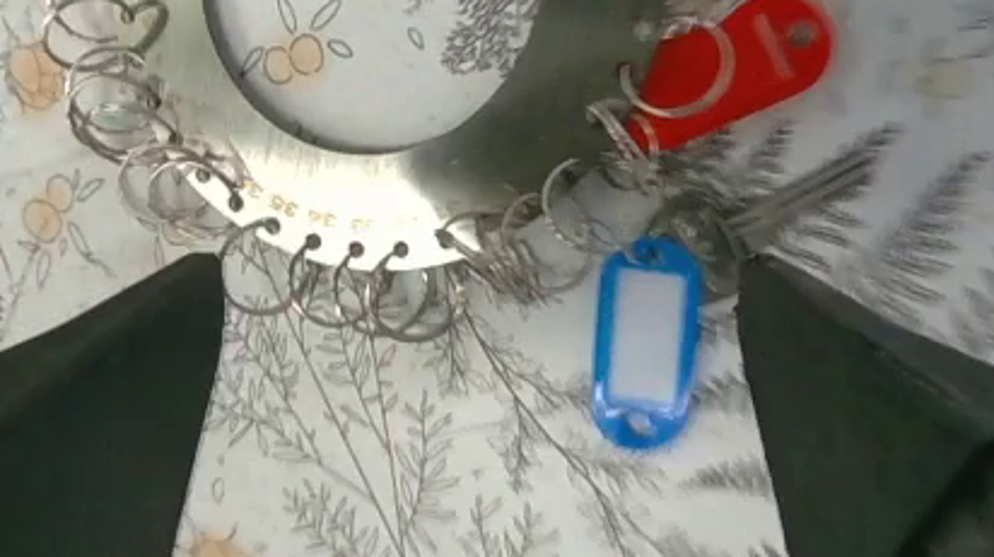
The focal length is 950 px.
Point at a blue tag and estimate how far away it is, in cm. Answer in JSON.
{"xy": [650, 283], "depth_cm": 20.6}
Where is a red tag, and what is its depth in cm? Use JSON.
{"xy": [778, 30], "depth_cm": 19.4}
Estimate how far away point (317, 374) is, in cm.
23.5
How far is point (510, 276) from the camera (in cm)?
21.8
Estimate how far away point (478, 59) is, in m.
0.216
